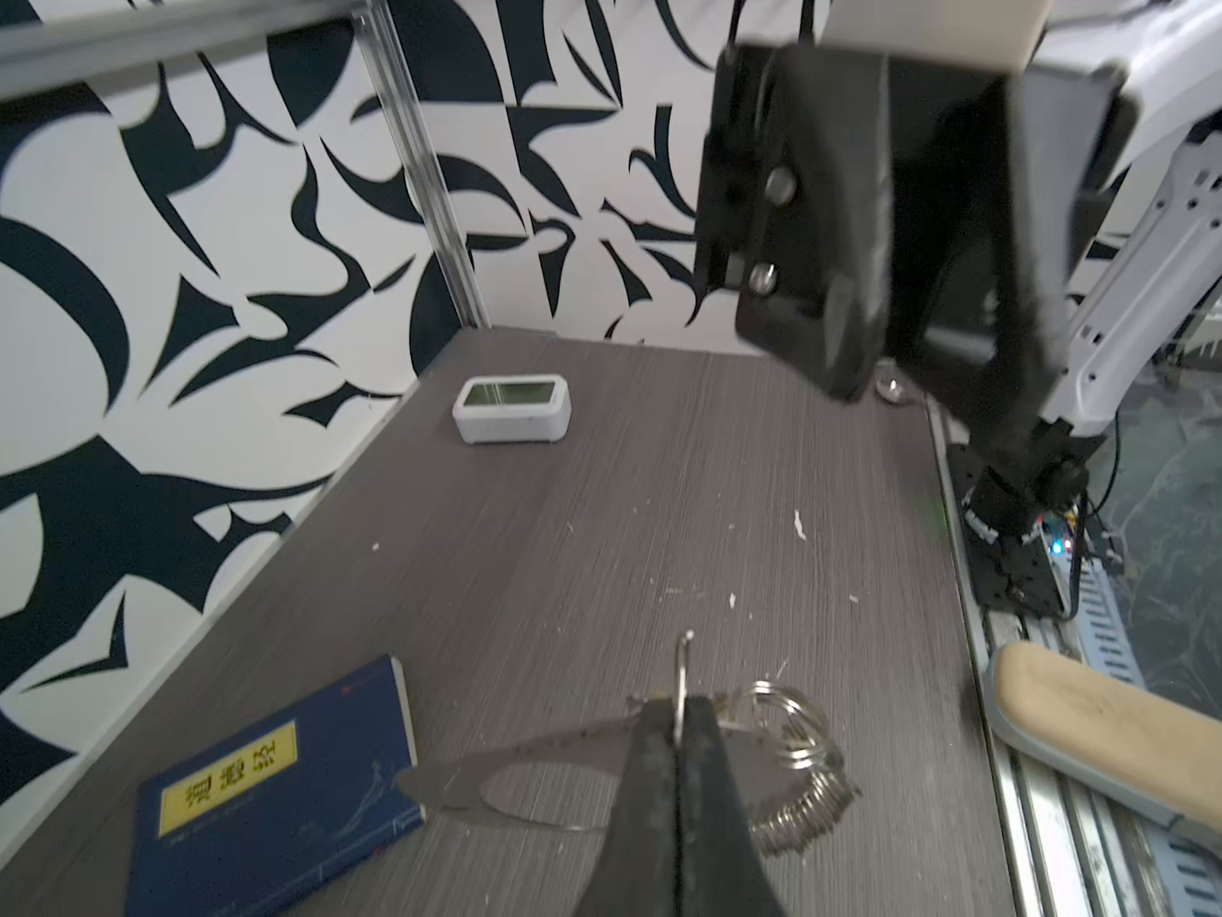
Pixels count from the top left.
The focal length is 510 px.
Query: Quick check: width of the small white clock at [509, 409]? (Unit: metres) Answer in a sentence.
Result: The width across the small white clock at [509, 409] works out to 0.082 m.
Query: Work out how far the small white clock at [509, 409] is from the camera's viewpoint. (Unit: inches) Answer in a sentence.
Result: Along the camera's viewing axis, the small white clock at [509, 409] is 24.9 in out.
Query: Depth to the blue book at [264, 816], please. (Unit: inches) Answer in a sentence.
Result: From the viewpoint of this photo, the blue book at [264, 816] is 14.8 in away.
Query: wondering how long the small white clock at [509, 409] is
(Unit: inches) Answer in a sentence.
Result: The physical length of the small white clock at [509, 409] comes to roughly 5.8 in.
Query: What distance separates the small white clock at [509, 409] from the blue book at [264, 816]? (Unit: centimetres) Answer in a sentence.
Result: The segment joining the small white clock at [509, 409] and the blue book at [264, 816] has a length of 40.2 cm.
